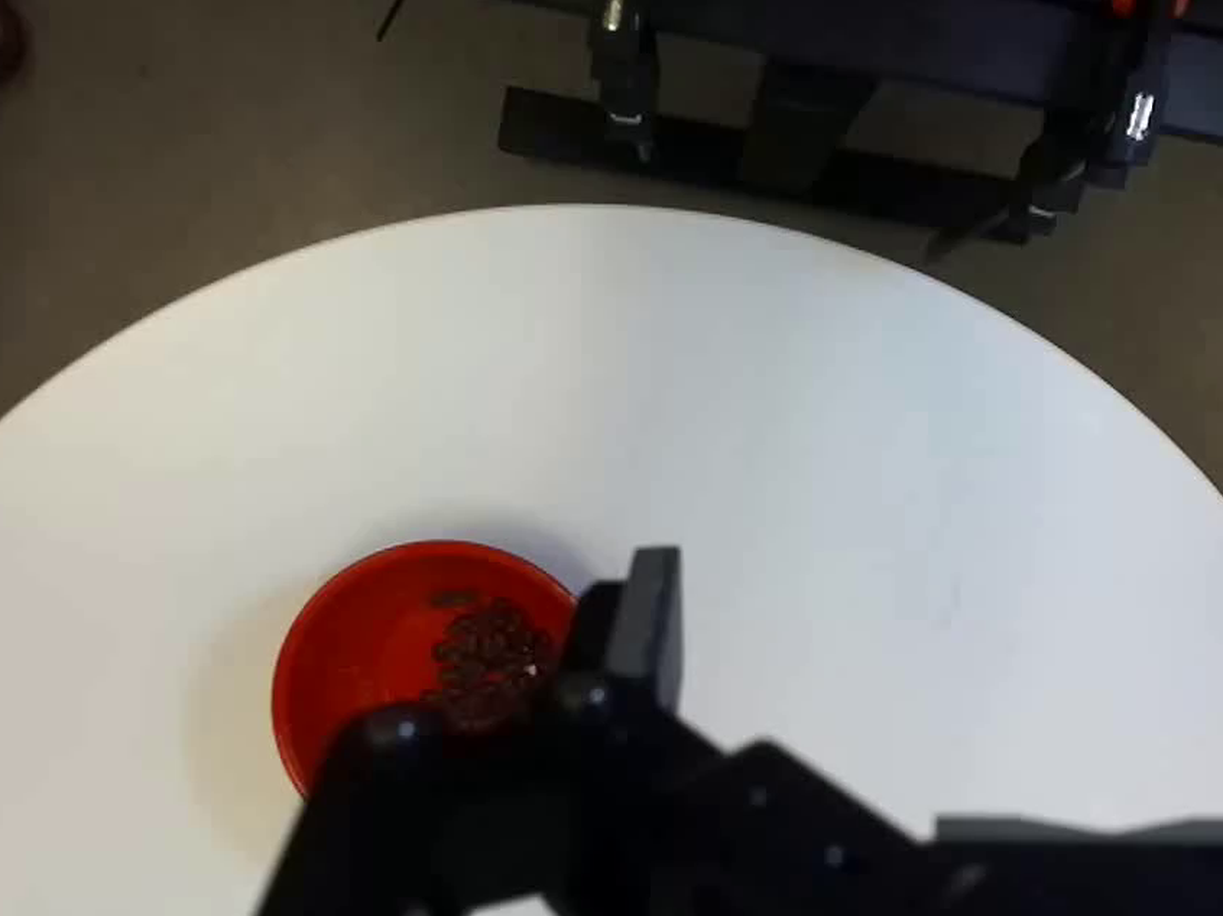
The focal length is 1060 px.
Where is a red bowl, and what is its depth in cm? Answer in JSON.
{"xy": [357, 666], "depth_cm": 53.0}
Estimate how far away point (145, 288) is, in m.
1.32
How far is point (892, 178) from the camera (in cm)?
132.0
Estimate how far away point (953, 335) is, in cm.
56.6
